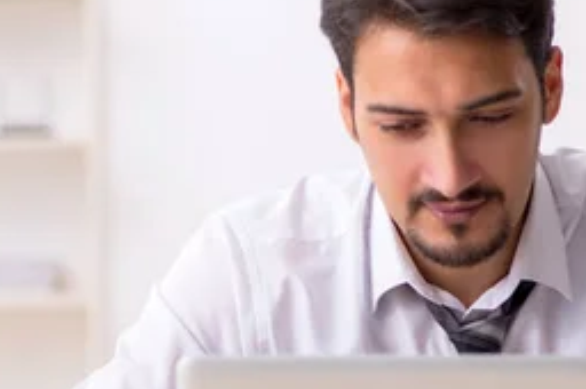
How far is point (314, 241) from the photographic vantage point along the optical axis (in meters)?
2.05

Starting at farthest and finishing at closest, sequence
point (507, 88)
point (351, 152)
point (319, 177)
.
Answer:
point (351, 152)
point (319, 177)
point (507, 88)

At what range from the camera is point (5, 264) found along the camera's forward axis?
449cm

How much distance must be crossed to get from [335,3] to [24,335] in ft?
9.40

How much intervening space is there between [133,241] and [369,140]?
110 inches

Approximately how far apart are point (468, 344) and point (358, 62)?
13.8 inches

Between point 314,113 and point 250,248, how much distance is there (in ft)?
8.54

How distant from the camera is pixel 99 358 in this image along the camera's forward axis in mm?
4495

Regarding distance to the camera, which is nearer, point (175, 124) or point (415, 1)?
point (415, 1)

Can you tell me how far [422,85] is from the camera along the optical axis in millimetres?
1818

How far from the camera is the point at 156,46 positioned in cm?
465

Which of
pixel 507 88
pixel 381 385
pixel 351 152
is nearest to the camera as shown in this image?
pixel 381 385

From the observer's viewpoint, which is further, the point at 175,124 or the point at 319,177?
the point at 175,124

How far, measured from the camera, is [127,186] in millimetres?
4639

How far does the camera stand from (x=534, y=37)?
189 cm

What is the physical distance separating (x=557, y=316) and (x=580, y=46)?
277 cm

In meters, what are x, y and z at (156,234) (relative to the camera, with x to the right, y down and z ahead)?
(-0.36, 0.11, 4.64)

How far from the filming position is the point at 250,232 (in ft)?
6.71

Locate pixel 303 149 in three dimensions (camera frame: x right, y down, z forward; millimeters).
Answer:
(27, -119, 4622)

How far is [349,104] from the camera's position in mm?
1992

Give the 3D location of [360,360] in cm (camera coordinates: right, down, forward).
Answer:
(5, 12, 125)

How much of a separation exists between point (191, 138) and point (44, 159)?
0.40 m

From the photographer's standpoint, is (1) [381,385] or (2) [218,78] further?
(2) [218,78]
